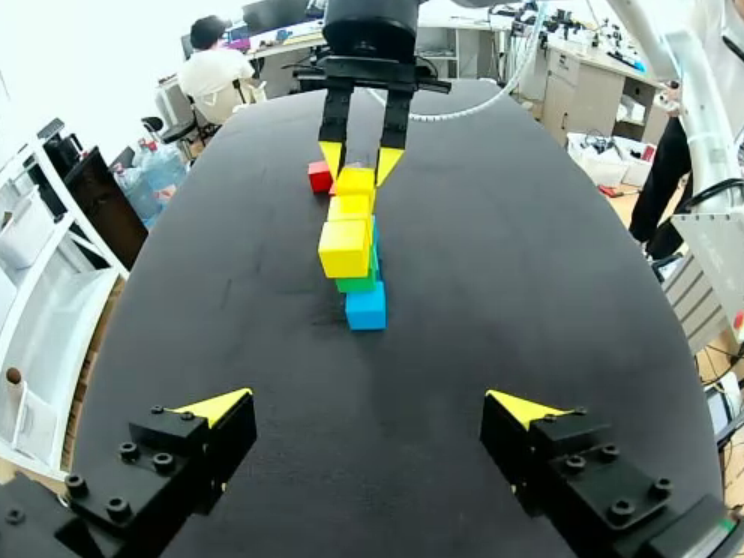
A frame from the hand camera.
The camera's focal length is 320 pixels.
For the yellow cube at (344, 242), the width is 3.4 cm.
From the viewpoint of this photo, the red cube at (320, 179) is 38.9 cm away.
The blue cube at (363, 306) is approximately 3.1 cm in width.
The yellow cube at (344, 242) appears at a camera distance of 21.1 cm.
